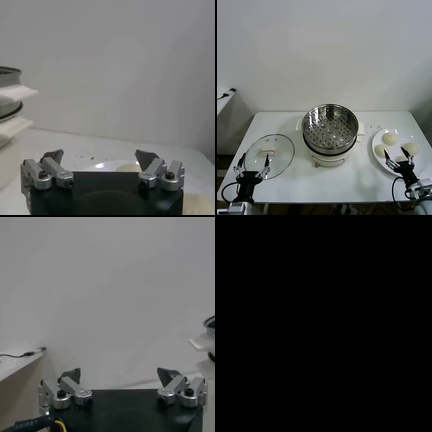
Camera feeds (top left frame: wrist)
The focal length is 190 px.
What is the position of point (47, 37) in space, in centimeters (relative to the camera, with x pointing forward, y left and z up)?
(59.4, 19.1, 22.2)

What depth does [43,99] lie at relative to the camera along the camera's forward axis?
63.0 centimetres

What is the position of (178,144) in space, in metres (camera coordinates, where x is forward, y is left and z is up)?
(0.646, -0.230, -0.121)

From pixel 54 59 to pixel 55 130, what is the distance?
0.24m

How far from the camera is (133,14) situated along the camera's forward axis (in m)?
0.56

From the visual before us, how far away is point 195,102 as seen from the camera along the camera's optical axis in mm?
612

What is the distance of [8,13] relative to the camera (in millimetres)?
582

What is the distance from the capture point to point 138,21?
1.841ft

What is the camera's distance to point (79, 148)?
22.22 inches

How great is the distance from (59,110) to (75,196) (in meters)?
0.52

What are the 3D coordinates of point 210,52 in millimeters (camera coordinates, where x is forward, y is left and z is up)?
(575, -293, 157)

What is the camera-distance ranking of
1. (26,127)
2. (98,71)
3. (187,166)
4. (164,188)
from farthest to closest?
(98,71)
(187,166)
(26,127)
(164,188)

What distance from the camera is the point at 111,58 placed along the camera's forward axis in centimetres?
59.0

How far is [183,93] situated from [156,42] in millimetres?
174

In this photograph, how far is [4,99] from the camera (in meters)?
0.27

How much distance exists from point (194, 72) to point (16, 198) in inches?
22.24

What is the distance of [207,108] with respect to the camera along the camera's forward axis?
2.021 feet

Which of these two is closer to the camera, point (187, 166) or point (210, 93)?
point (187, 166)

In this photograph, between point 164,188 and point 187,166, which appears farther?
point 187,166

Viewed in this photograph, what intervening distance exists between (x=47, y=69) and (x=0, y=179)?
0.38 metres

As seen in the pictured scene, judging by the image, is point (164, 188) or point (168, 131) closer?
point (164, 188)

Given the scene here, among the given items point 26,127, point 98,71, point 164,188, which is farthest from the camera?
point 98,71

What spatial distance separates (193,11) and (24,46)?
51.4 cm
